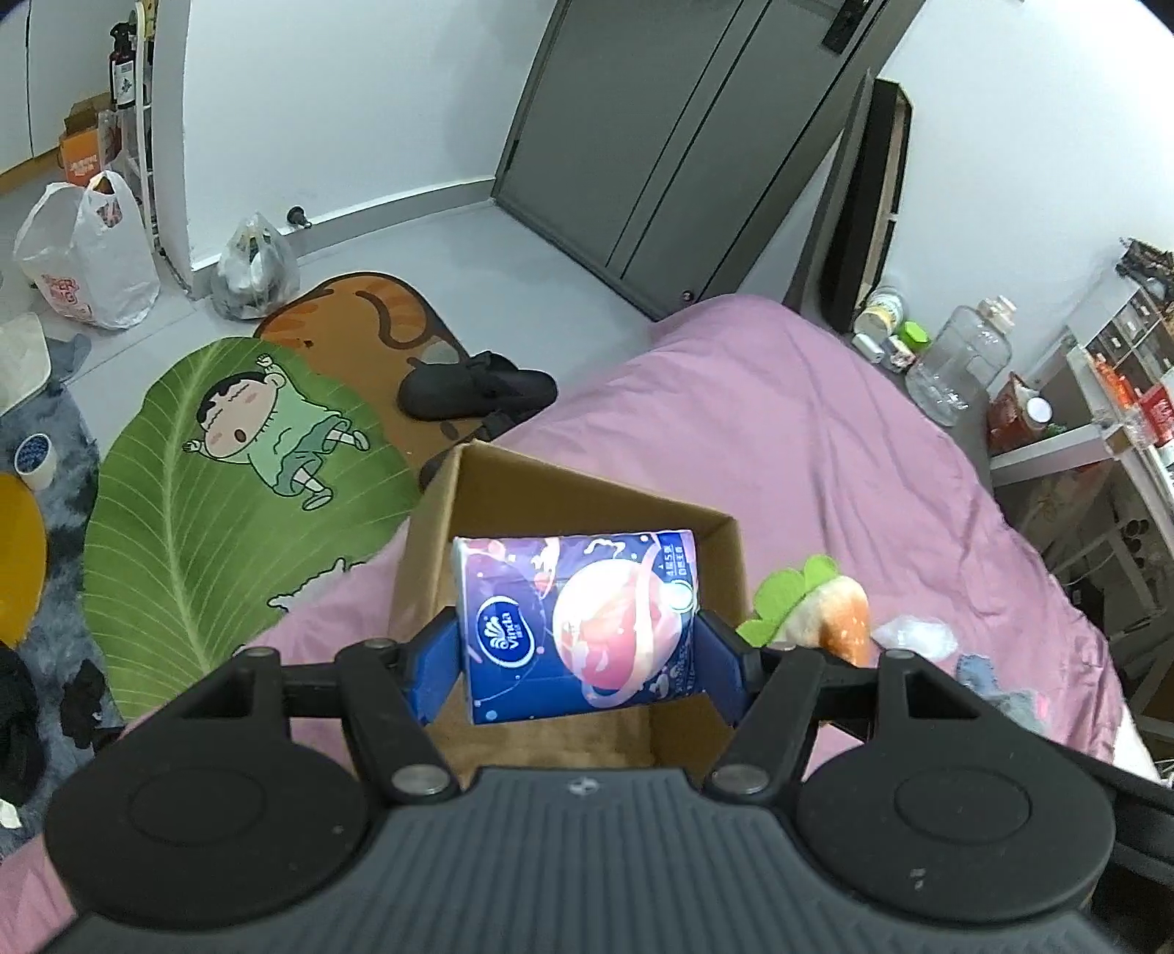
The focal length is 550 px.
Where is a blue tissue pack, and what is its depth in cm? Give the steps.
Location: (569, 624)
Opposite edges: (573, 535), (580, 712)
Span in pixels = √((580 - 573)² + (712 - 535)²) = 177 px
Physical span ≈ 4.6 cm
Distance = focal length · physical span / span in pixels = 550 · 4.6 / 177 = 14.3 cm
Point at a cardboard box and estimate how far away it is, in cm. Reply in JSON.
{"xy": [486, 492], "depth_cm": 26.8}
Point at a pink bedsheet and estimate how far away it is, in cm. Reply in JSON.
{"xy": [752, 415], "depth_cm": 47.5}
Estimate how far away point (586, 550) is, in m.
0.144
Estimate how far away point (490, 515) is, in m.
0.284
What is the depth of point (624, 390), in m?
0.447
